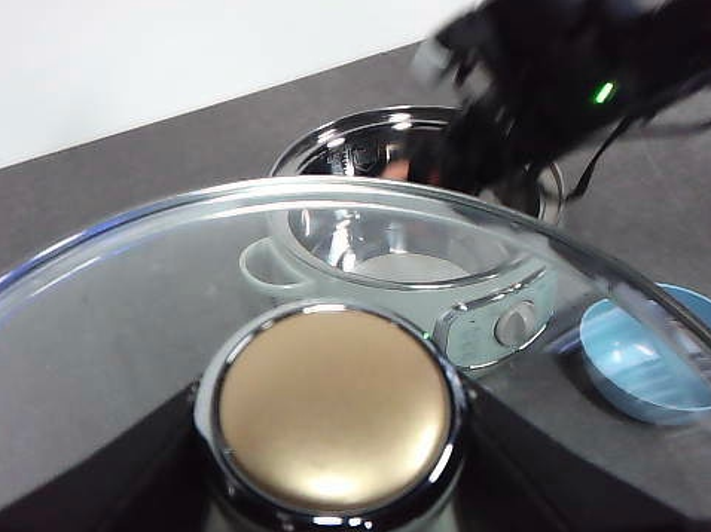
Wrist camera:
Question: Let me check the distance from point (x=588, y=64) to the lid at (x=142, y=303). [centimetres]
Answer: 32.6 cm

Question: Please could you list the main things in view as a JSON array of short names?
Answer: ["clear lid with gold knob", "pale green electric pot", "light blue bowl", "black robotic arm", "dark grey surface", "white wall or background"]

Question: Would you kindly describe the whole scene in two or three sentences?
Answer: A clear lid with a gold-topped, silver-rimmed knob fills the foreground, held close to the camera. Behind it, a pale green electric pot with a shiny metal interior and a control dial sits on a dark grey surface, with a light blue bowl to its right. A blurry black robotic arm with a small green light reaches over the pot from the upper right.

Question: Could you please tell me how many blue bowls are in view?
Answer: One blue bowl.

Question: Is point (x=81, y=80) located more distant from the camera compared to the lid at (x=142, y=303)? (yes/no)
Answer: yes

